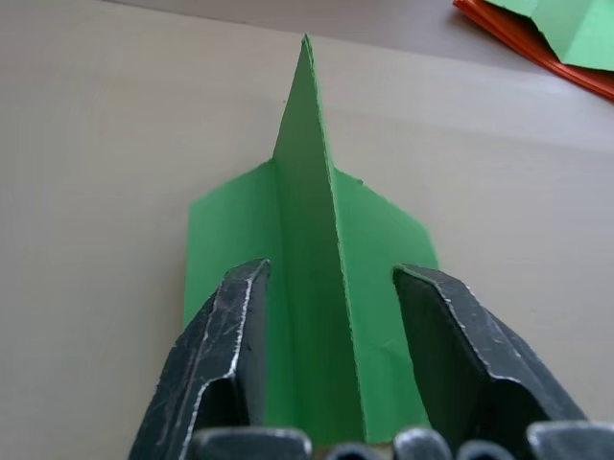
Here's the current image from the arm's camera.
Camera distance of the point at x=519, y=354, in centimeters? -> 6.1 cm
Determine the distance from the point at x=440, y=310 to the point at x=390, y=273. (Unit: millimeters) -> 52 mm
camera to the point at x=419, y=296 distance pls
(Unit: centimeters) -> 7.9 cm
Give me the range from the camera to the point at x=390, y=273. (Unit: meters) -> 0.122 m
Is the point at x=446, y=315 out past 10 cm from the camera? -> no
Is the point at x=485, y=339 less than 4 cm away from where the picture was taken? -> no
